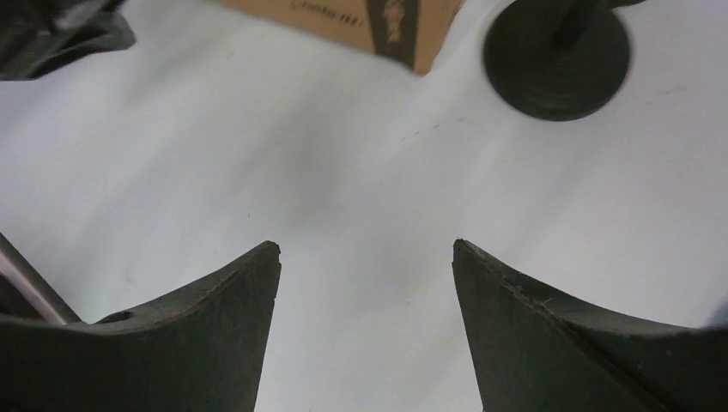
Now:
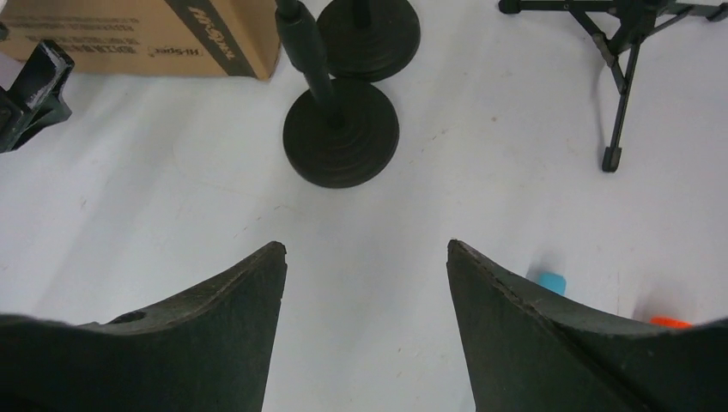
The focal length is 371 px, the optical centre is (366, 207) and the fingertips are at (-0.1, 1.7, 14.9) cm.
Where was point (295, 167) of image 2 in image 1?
[494, 82]
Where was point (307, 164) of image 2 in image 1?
[514, 81]
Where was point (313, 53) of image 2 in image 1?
out of view
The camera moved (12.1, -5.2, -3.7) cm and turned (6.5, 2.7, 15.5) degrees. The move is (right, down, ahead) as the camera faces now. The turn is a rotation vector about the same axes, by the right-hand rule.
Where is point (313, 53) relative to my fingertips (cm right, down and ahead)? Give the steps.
In image 1: out of view, so can't triangulate
Estimated depth ≈ 23.6 cm
Right of the camera = (x - centre x) * depth / focal length = (313 - 366) * 23.6 / 371 = -3.4 cm
Down from the camera = (y - centre y) * depth / focal length = (53 - 207) * 23.6 / 371 = -9.8 cm
From the fingertips = (right, down, depth) - fingertips = (-3.4, -9.8, 23.6) - (-0.1, 1.7, 14.9) = (-3.3, -11.5, 8.7) cm
Would the fingertips close on that exact spot? no
